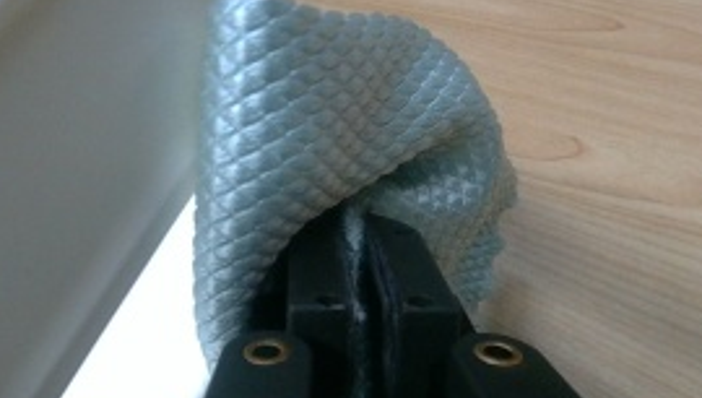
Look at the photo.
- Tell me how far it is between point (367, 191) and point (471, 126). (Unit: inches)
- 0.9 in.
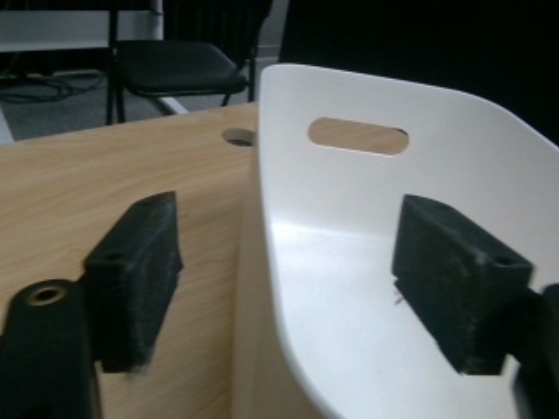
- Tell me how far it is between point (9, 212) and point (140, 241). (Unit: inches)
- 12.0 in.
